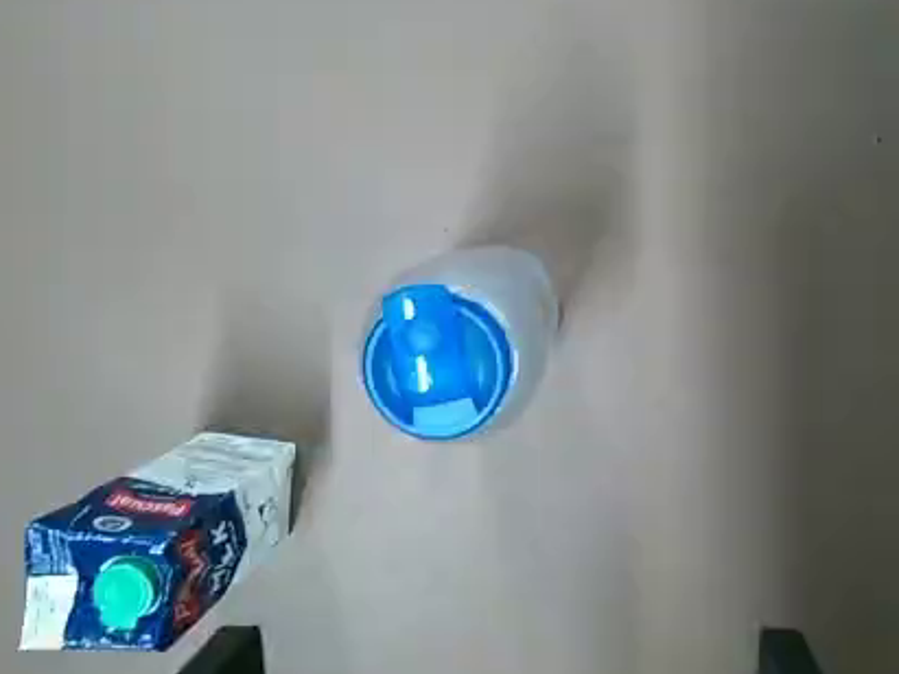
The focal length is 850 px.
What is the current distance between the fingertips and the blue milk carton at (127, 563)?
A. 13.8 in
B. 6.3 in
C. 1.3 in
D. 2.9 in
A
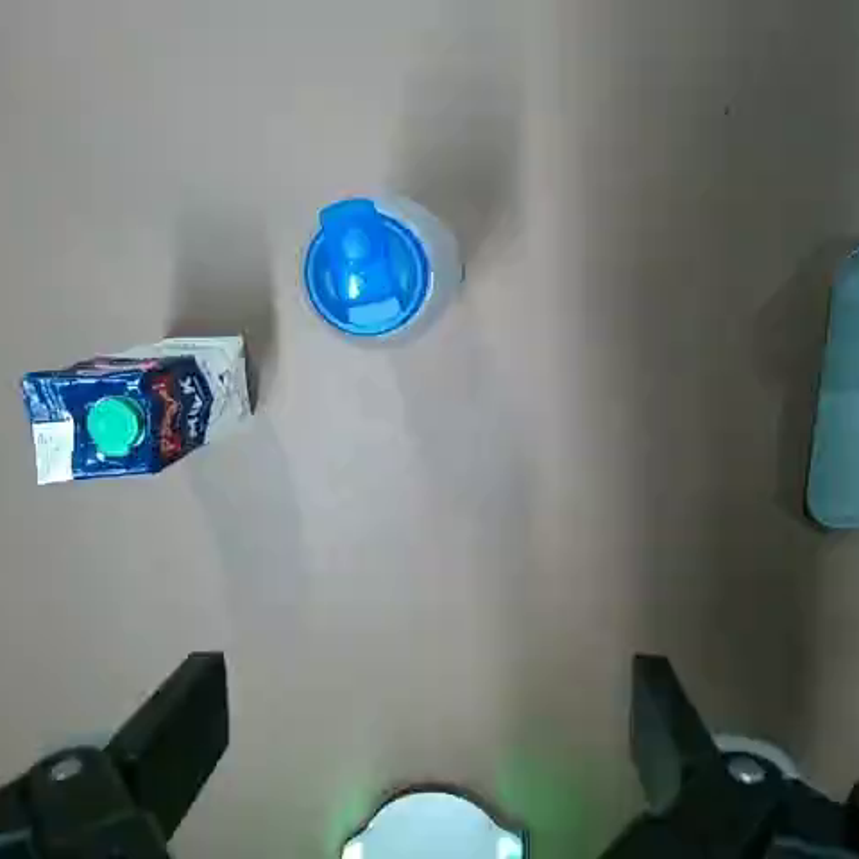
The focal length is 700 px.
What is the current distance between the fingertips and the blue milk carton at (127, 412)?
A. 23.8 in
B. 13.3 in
B
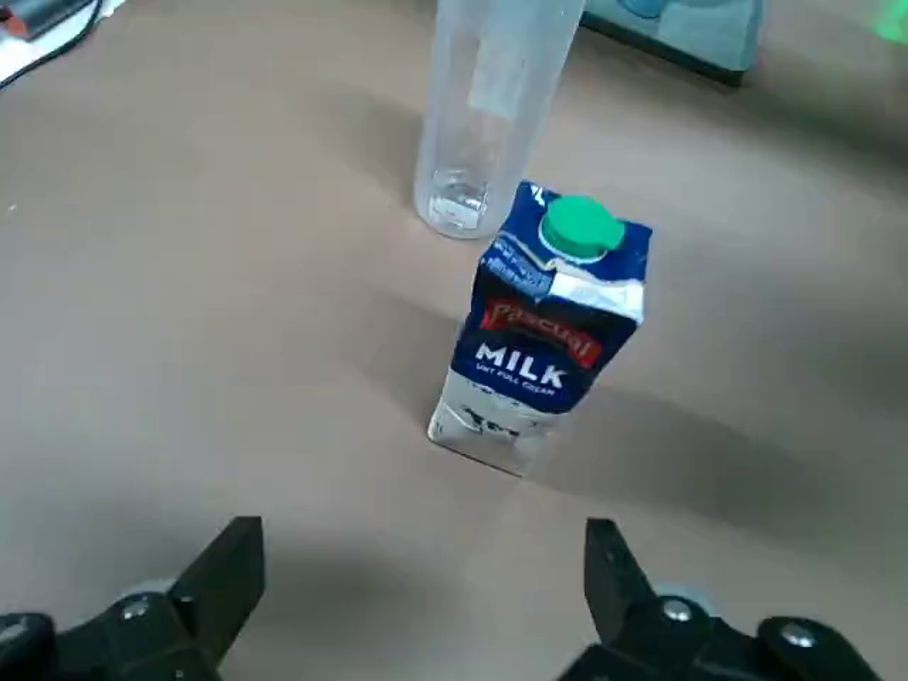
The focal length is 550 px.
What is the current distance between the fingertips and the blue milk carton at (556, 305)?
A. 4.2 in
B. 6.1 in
A
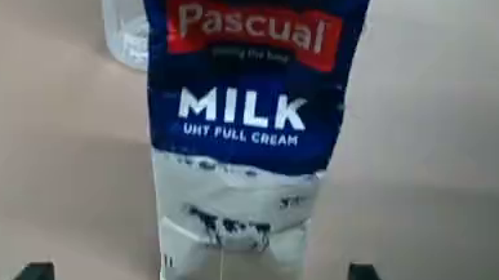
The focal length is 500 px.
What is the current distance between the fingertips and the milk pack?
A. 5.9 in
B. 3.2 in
B
